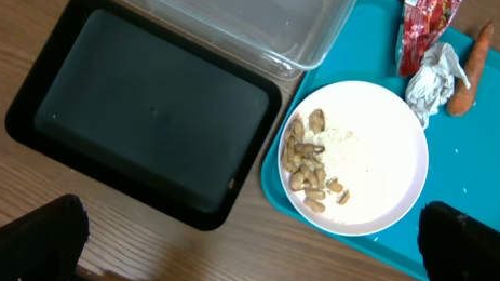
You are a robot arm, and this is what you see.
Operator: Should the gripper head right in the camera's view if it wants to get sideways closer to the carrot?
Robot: Yes.
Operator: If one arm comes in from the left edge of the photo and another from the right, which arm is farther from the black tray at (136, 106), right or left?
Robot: Right.
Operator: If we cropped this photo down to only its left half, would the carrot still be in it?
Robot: No.
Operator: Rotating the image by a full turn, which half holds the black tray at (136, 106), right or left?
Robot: Left.
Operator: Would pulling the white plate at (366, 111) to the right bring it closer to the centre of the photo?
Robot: No.
